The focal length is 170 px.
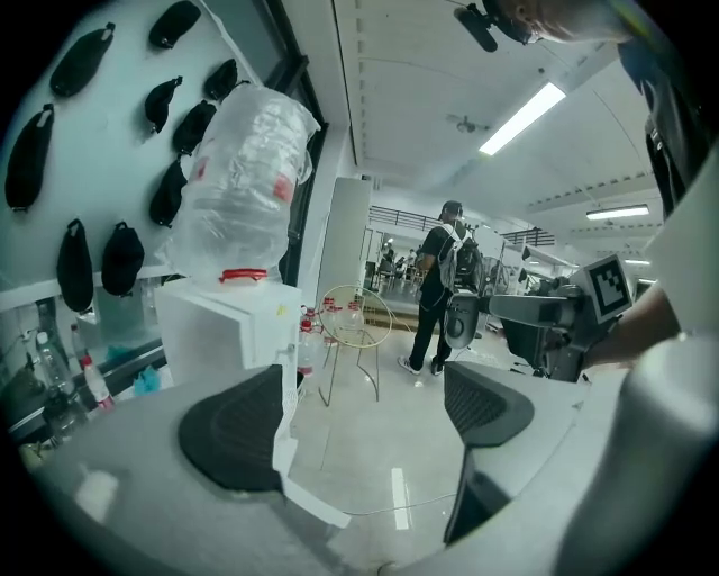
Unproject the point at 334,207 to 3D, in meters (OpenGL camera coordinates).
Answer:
(-0.304, 0.861, -1.738)

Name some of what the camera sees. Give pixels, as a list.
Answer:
- person (438, 282)

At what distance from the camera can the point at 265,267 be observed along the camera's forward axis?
37.9 centimetres

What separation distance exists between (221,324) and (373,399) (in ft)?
3.926

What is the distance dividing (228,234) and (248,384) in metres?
0.333

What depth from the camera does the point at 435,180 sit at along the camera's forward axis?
287.3 cm

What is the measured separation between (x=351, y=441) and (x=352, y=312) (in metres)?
1.077

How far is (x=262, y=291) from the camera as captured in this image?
13.73 inches

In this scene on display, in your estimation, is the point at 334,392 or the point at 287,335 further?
the point at 334,392

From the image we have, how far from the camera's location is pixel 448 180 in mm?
2734

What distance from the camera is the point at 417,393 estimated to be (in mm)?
1226

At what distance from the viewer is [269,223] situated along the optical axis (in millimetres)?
339

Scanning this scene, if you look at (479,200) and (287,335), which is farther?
(479,200)

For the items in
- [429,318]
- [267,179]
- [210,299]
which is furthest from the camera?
[429,318]

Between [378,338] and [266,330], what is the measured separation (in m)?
1.962

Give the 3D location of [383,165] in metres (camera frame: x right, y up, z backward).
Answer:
(0.391, 2.217, -2.729)

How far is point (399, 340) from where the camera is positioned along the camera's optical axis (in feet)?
7.169

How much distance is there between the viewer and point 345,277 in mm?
1847
